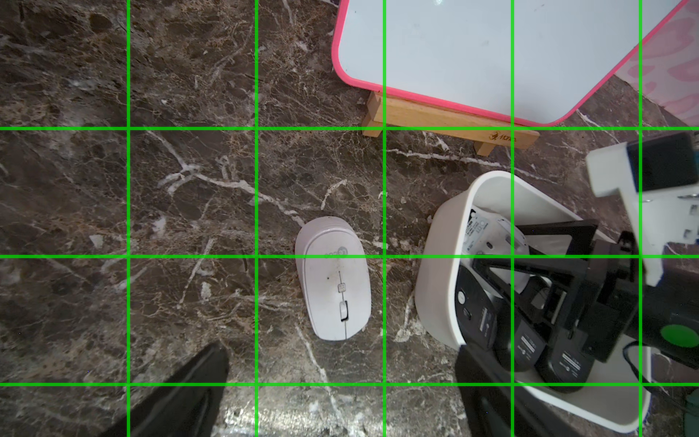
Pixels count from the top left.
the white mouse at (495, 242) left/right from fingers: right by 15.7cm
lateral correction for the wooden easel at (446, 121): right by 9.8cm
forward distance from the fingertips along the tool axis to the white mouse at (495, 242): 14.9cm
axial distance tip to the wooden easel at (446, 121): 17.9cm
